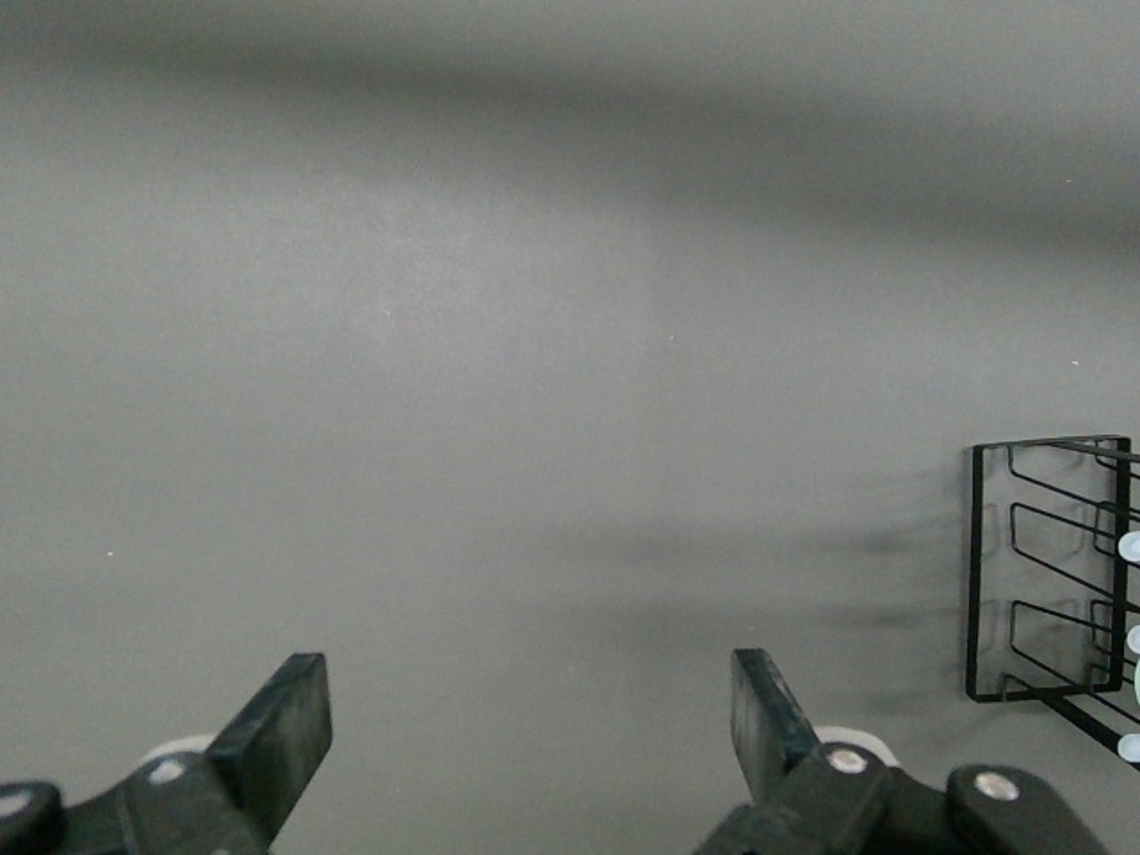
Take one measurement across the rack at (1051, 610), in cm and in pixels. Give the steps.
True size ≈ 23.2 cm
Edges: (1052, 439), (1052, 708)
Size in the image = 708 - 439 = 269 px
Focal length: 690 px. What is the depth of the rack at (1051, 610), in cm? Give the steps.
Depth = focal length × true size / size in the image = 690 × 23.2 / 269 = 59.5 cm
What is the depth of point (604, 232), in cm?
55.4
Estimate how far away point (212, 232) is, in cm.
54.2
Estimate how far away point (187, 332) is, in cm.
54.9
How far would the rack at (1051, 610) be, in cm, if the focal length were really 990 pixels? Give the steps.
Depth = focal length × true size / size in the image = 990 × 23.2 / 269 = 85.4 cm
